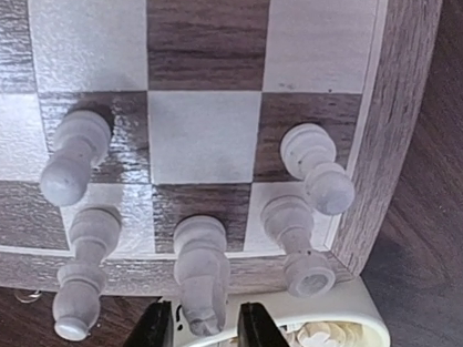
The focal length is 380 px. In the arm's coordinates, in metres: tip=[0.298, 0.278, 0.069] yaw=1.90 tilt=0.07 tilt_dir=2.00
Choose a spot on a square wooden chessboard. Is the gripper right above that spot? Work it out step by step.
Square wooden chessboard: at (222, 6)
Where the gripper would land: (205, 321)
Gap right in the picture ≈ 0.008 m
Gap up in the picture ≈ 0.076 m
Picture right, in the arm's axes = (cos(yaw), sin(yaw)) = (cos(1.90), sin(1.90)) = (-0.323, 0.946)
Picture up, in the arm's axes = (-sin(yaw), cos(yaw)) = (-0.946, -0.323)
Move = gap right * picture right + gap up * picture up = 0.008 * (-0.323, 0.946) + 0.076 * (-0.946, -0.323) = (-0.074, -0.017) m
Target = tip + move = (0.298, 0.278) + (-0.074, -0.017) = (0.224, 0.261) m
Distance to move = sqrt((-0.074)^2 + (-0.017)^2) = 0.076 m
Lined up (within 0.02 m)? 0.076 >= 0.02, so no
